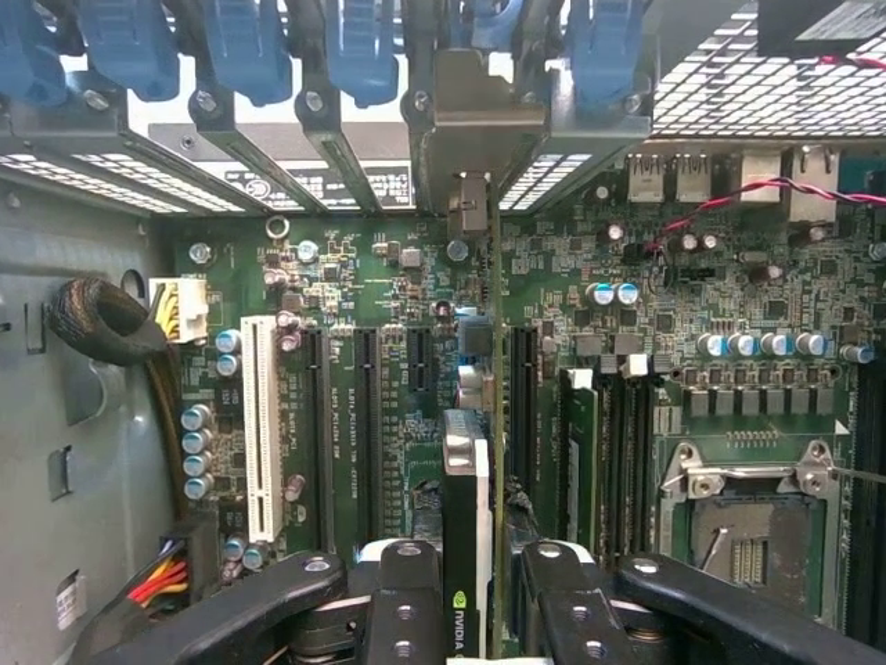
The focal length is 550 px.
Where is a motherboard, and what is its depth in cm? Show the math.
Location: (679, 381)
Opposite edges: (183, 365), (855, 417)
Apparent size = sqrt((855 - 183)^2 + (417 - 365)^2) = 674 px
Real size ≈ 27.4 cm
Distance = focal length * real size / apparent size = 550 * 27.4 / 674 = 22.4 cm
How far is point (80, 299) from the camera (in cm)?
15.1
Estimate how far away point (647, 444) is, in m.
0.22
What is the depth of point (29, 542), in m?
0.14
